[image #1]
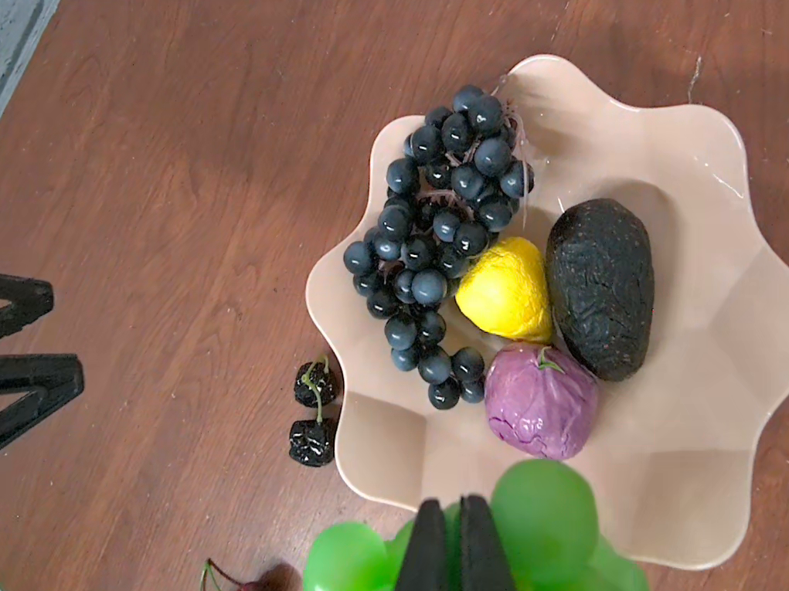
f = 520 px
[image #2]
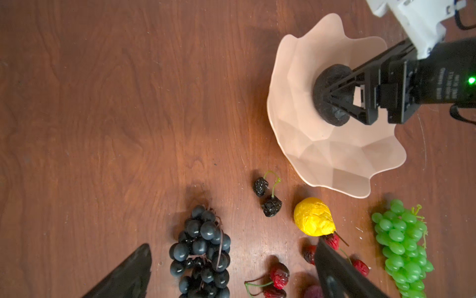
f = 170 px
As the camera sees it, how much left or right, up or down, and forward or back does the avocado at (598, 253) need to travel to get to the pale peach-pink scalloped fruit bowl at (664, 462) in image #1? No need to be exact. 1 inch to the right; 4 inches down; 0 inches back.
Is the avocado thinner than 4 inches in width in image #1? Yes.
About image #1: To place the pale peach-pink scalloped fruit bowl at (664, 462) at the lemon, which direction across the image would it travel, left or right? Left.
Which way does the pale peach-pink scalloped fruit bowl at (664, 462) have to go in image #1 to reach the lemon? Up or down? Up.
